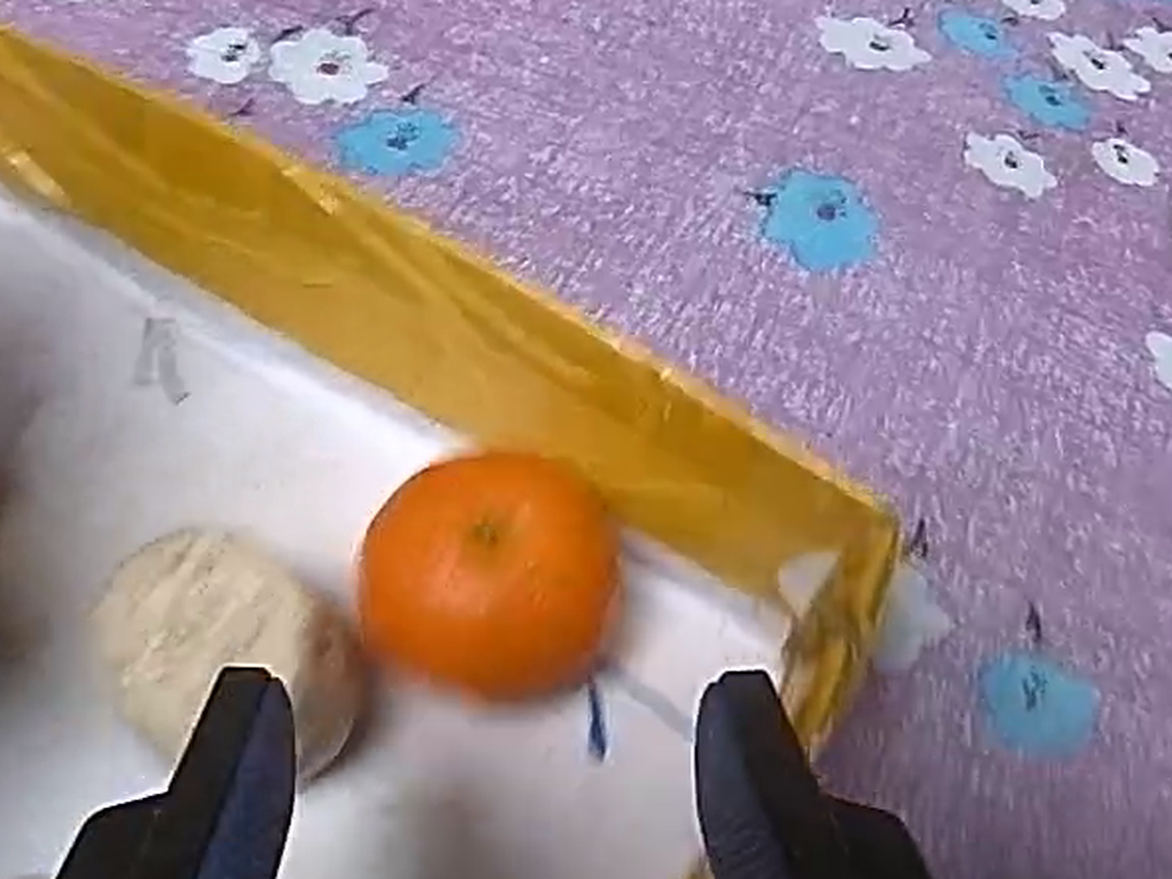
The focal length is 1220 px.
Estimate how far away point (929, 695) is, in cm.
17.2
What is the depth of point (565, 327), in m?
0.162
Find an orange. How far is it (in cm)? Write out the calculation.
Position in the image: (488, 565)
Endpoints: (365, 535), (612, 605)
Size in pixels = sqrt((612 - 365)^2 + (605 - 535)^2) = 257 px
Real size ≈ 3.4 cm
Distance = focal length * real size / size in pixels = 1220 * 3.4 / 257 = 16.1 cm
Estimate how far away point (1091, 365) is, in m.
0.210
